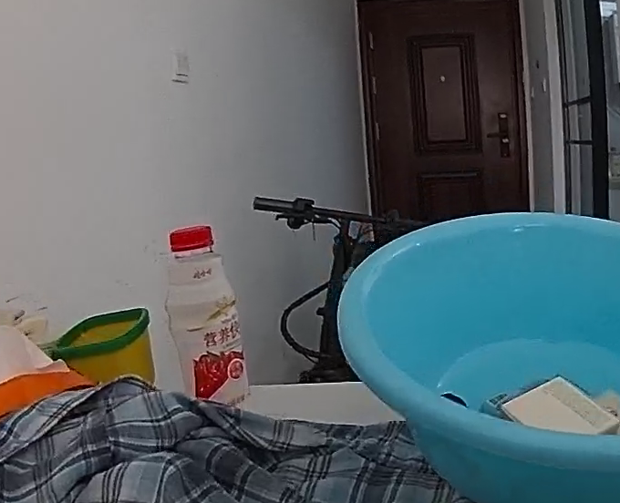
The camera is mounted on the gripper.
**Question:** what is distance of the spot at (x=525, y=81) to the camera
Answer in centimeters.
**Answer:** About 388.8 cm.

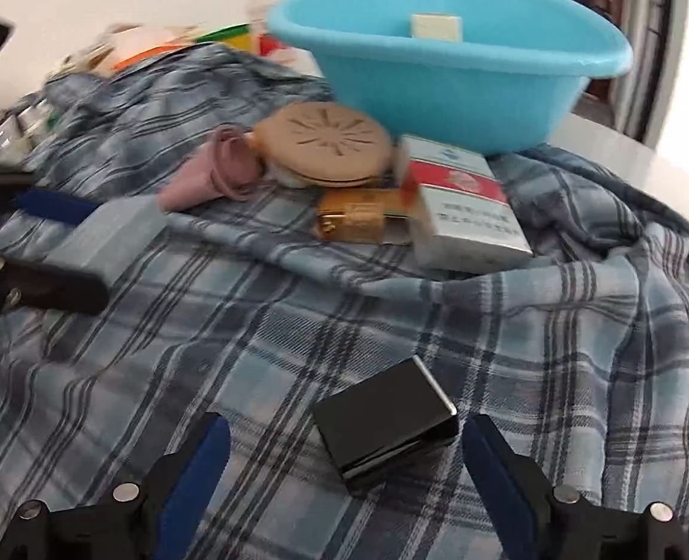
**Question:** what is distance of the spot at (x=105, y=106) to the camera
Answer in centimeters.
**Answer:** About 35.2 cm.

